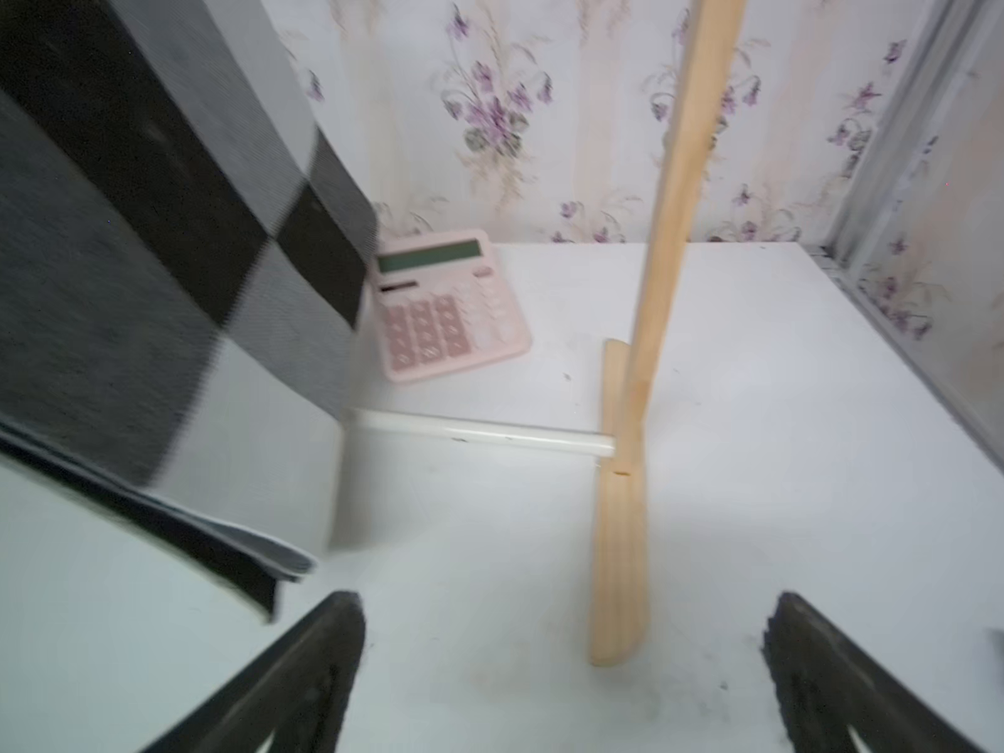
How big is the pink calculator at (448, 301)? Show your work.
Actual span: about 12.1 cm
Edges: (375, 316), (510, 289)
Span in pixels = sqrt((510 - 375)^2 + (316 - 289)^2) = 138 px
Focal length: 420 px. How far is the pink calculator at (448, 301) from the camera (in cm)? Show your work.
Distance from the camera = focal length * actual span / span in pixels = 420 * 12.1 / 138 = 36.8 cm
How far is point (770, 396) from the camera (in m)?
0.338
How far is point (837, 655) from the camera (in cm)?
7.2
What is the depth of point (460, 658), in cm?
20.4
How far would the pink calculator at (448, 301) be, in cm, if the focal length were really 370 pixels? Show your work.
Distance from the camera = focal length * actual span / span in pixels = 370 * 12.1 / 138 = 32.4 cm
